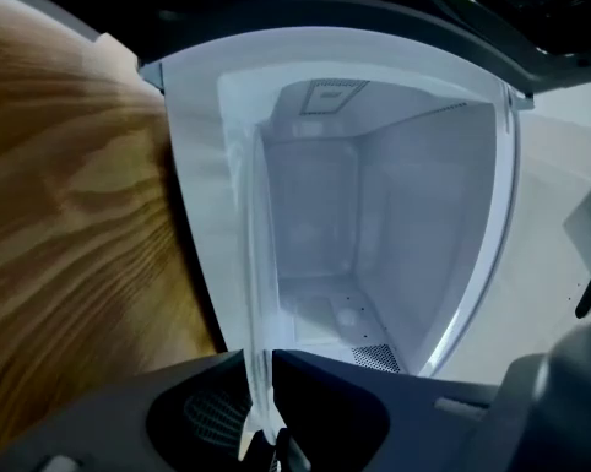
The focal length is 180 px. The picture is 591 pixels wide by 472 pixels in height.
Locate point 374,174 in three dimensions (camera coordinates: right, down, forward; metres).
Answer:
(0.124, -0.096, 0.283)

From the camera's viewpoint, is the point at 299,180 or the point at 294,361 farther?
the point at 299,180

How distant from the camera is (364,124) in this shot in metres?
0.239

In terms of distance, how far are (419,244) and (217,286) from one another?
21.6cm

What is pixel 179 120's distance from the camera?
7.9 cm

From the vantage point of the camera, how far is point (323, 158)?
1.023ft

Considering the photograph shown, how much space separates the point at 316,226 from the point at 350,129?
0.548ft

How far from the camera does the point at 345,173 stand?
12.62 inches

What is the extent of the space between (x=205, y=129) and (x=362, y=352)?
292 mm

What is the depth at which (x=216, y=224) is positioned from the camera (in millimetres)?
106

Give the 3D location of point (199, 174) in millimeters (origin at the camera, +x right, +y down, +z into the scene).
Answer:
(-54, -37, 97)

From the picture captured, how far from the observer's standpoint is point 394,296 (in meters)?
0.243

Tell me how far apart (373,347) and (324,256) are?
0.179 meters

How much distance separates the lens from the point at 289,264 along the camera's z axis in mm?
353

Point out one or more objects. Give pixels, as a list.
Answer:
- clear glass turntable plate (385, 232)

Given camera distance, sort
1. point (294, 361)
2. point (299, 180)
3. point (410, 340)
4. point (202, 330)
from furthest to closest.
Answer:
point (299, 180), point (410, 340), point (202, 330), point (294, 361)

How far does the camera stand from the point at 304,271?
356mm

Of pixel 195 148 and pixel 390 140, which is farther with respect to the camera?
pixel 390 140
